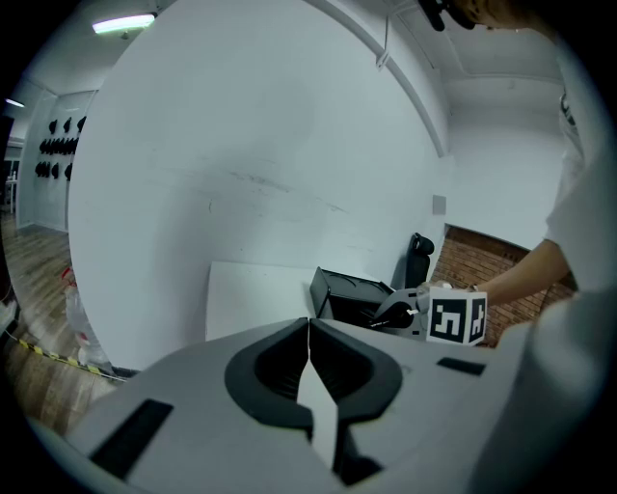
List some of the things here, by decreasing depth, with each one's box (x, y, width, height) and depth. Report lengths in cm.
black office chair: [405, 233, 30, 55], 111.8 cm
black box: [309, 267, 85, 60], 31.3 cm

